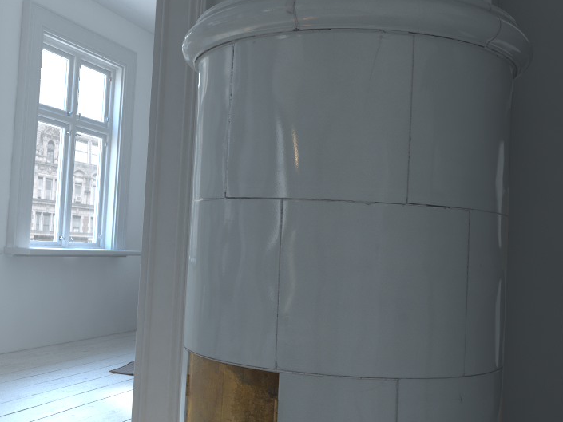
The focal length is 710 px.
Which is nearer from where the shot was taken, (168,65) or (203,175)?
(203,175)

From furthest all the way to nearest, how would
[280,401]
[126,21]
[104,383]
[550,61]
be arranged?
[126,21]
[104,383]
[550,61]
[280,401]

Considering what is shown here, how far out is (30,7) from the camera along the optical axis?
16.5 ft

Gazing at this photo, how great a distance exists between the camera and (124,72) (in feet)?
20.3

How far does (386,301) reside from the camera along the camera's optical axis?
4.17 feet

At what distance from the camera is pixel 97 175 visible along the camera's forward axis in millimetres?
6098

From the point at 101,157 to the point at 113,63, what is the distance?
82cm

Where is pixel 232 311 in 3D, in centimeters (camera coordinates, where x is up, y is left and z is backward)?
(-19, 9, -135)

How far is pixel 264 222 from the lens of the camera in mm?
1322

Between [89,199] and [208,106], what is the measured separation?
476 centimetres

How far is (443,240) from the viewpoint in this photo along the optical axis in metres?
1.31

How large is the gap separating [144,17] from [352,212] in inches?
212

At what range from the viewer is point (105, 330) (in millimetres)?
6141

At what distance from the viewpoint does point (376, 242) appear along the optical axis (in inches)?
50.2

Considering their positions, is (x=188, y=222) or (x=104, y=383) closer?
(x=188, y=222)

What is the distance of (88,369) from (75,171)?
1.91 meters

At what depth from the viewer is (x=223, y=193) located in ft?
4.58

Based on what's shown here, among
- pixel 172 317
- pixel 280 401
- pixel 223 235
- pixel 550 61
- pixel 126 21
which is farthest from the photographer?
pixel 126 21

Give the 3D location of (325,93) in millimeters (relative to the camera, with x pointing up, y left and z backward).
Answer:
(215, -80, -1295)

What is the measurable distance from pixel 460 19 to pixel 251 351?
2.36ft

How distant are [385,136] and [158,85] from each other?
1.00 meters

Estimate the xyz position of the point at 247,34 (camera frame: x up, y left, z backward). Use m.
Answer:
(0.34, 0.06, -1.36)

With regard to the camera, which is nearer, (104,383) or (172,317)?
(172,317)
